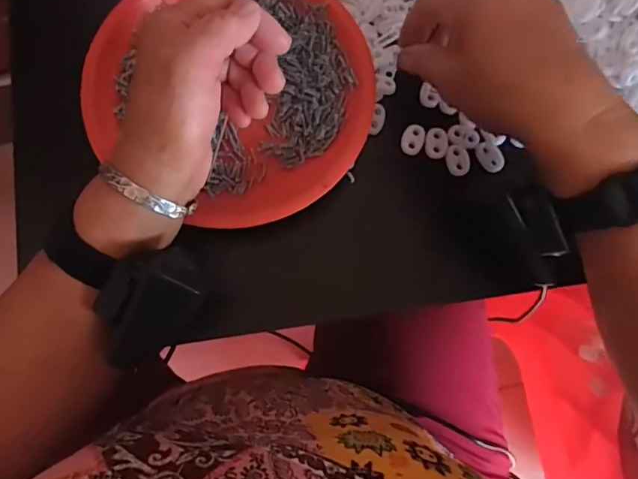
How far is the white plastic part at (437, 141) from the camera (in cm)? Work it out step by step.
Edge pixels: (436, 127), (436, 159)
True size ≈ 2.2 cm
Apparent size = 159 - 127 = 32 px
Focal length ≈ 510 px
Distance = focal length · true size / apparent size = 510 · 2.2 / 32 = 35.1 cm
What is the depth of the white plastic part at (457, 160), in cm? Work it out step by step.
Edge pixels: (456, 144), (456, 176)
True size ≈ 2.3 cm
Apparent size = 176 - 144 = 32 px
Distance = focal length · true size / apparent size = 510 · 2.3 / 32 = 36.7 cm
